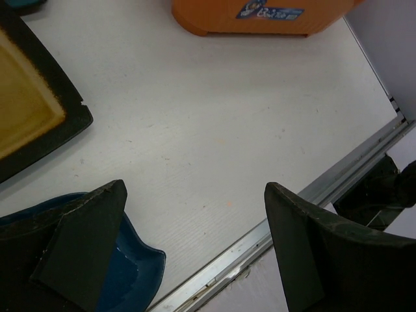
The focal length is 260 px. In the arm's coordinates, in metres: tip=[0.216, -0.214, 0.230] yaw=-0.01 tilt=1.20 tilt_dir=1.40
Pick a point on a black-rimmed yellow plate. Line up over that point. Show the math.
Black-rimmed yellow plate: pixel (26, 111)
Going straight down, the gripper lands at: (138, 212)
Error right in the image: about -0.143 m
Error up in the image: about 0.113 m
Image right, in the arm's axes = (cos(yaw), sin(yaw)) = (cos(-0.01), sin(-0.01)) = (1.000, -0.010)
Image up, in the arm's axes = (-sin(yaw), cos(yaw)) = (0.010, 1.000)
Move = error right * image right + error up * image up = -0.143 * (1.000, -0.010) + 0.113 * (0.010, 1.000) = (-0.142, 0.114) m
Target = tip + move = (0.216, -0.214) + (-0.142, 0.114) = (0.074, -0.100) m
Distance to move = sqrt((-0.142)^2 + 0.114^2) = 0.182 m
Lined up already (within 0.02 m)? 0.182 >= 0.02, so no
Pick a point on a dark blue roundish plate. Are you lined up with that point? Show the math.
Dark blue roundish plate: pixel (126, 273)
Going straight down, the gripper lands at: (138, 212)
Error right in the image: about -0.010 m
Error up in the image: about -0.072 m
Image right, in the arm's axes = (cos(yaw), sin(yaw)) = (cos(-0.01), sin(-0.01)) = (1.000, -0.010)
Image up, in the arm's axes = (-sin(yaw), cos(yaw)) = (0.010, 1.000)
Move = error right * image right + error up * image up = -0.010 * (1.000, -0.010) + (-0.072) * (0.010, 1.000) = (-0.011, -0.072) m
Target = tip + move = (0.216, -0.214) + (-0.011, -0.072) = (0.205, -0.286) m
Distance to move = sqrt((-0.011)^2 + (-0.072)^2) = 0.073 m
Lined up (within 0.02 m)? 0.073 >= 0.02, so no
